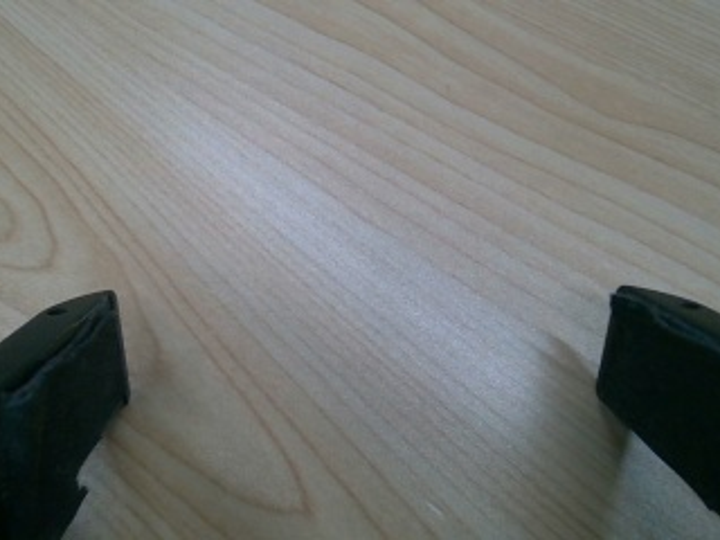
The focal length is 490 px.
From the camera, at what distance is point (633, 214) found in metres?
0.120

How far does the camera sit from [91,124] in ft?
0.395

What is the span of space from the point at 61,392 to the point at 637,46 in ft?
0.553

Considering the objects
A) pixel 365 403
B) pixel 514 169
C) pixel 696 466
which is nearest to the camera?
pixel 696 466

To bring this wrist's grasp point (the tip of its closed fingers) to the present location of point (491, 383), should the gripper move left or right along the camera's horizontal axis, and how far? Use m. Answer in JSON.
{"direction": "right", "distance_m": 0.027}

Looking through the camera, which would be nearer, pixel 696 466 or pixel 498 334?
pixel 696 466

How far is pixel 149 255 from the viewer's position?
0.105 meters

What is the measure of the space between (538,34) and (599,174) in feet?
0.170

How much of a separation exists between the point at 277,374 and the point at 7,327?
0.188 feet

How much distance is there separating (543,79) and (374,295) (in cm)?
8.3

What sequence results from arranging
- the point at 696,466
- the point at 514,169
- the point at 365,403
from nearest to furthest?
the point at 696,466
the point at 365,403
the point at 514,169

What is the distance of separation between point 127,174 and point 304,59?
0.059 m

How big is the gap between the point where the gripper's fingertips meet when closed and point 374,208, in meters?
0.022

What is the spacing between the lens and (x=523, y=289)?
0.356 ft

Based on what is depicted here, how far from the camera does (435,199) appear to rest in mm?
118

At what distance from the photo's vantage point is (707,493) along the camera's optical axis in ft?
0.229

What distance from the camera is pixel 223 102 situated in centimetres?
12.7

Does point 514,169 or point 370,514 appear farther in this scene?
point 514,169

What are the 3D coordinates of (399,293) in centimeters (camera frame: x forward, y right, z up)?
(10.5, 0.8, -0.5)

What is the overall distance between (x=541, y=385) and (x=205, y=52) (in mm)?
122

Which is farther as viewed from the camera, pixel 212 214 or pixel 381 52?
pixel 381 52

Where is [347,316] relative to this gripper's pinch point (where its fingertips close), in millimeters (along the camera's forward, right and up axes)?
(-11, -1, -3)

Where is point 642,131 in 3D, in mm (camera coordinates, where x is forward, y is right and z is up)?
(133, 73, 36)

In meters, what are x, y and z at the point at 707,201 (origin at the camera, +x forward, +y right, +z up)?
(0.124, 0.082, 0.016)

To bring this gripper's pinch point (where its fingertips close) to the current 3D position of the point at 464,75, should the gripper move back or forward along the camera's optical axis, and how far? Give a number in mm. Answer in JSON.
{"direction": "forward", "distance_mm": 25}

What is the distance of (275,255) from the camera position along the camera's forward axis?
107 mm

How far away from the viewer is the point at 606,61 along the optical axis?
0.474 feet
